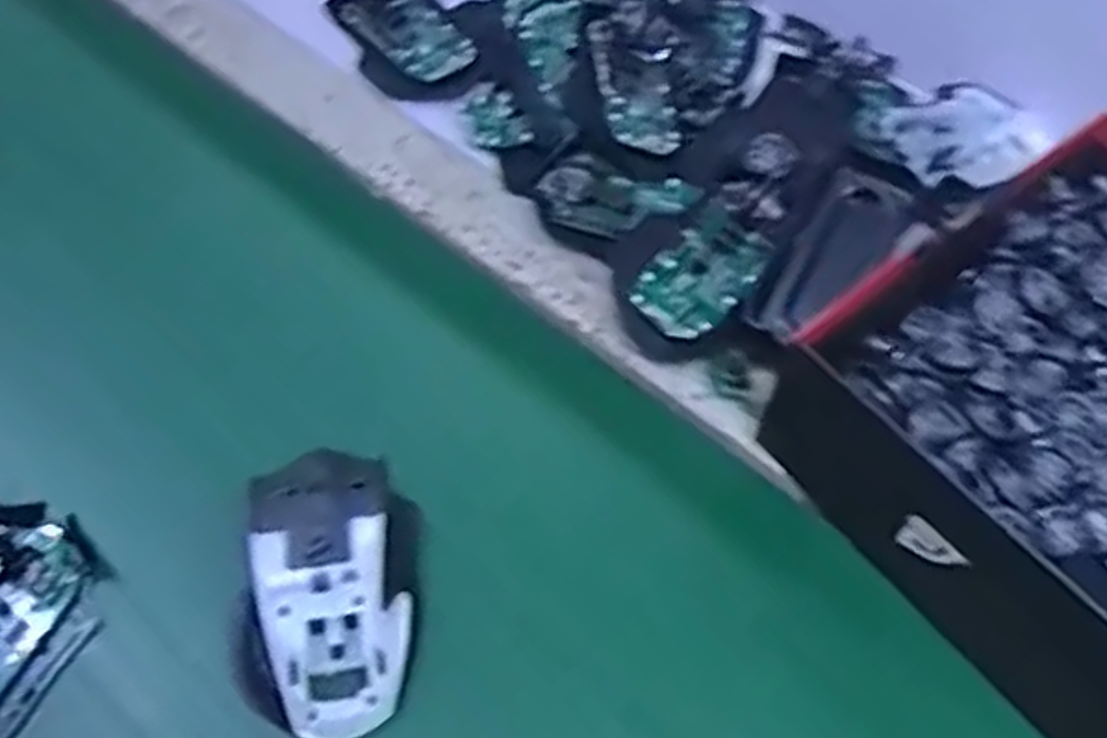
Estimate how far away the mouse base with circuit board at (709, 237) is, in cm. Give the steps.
Edge pixels: (776, 131), (639, 347)
Real size ≈ 13.4 cm
Size in pixels = sqrt((776 - 639)^2 + (347 - 131)^2) = 256 px
Focal length ≈ 1080 px
Depth = focal length * real size / size in pixels = 1080 * 13.4 / 256 = 56.5 cm
